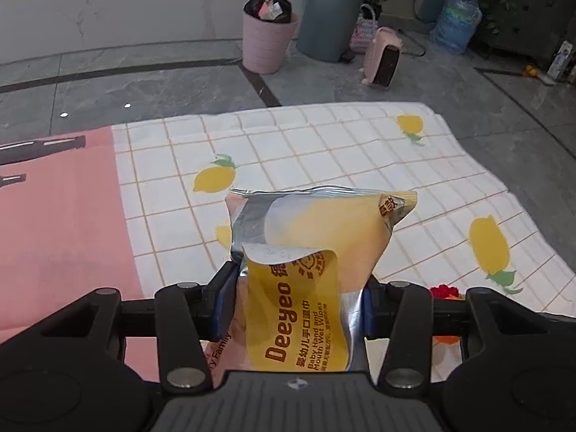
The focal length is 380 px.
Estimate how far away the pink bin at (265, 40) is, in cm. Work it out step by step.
Physical size ≈ 17.0 cm
Edge pixels: (242, 42), (288, 43)
Size in pixels = √((288 − 242)² + (43 − 42)²) = 46 px
Depth = focal length × physical size / size in pixels = 380 × 17.0 / 46 = 140.4 cm
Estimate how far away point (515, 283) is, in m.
0.385
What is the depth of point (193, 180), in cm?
38.9
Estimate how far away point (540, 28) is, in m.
2.471
